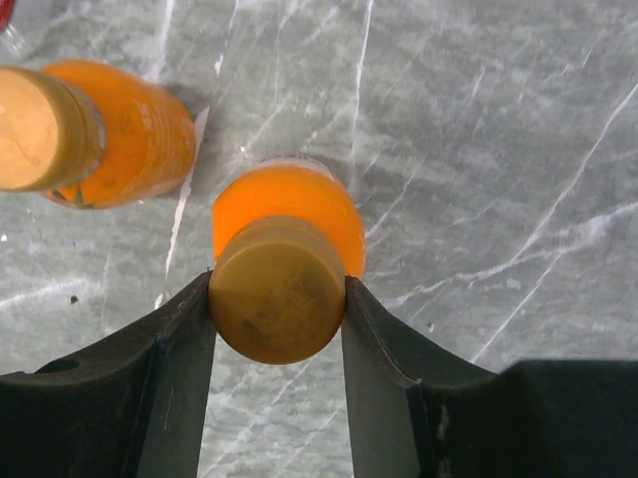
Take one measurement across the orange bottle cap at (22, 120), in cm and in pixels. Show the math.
True size ~ 3.7 cm
Endpoints: (22, 69), (22, 190)
Size in pixels = 190 - 69 = 121 px
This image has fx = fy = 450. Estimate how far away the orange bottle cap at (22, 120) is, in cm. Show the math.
Depth = focal length * true size / size in pixels = 450 * 3.7 / 121 = 13.8 cm
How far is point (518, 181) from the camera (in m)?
0.251
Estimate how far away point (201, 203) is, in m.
0.261
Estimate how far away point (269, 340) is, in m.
0.125
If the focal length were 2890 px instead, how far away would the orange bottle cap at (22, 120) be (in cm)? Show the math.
Depth = focal length * true size / size in pixels = 2890 * 3.7 / 121 = 88.4 cm
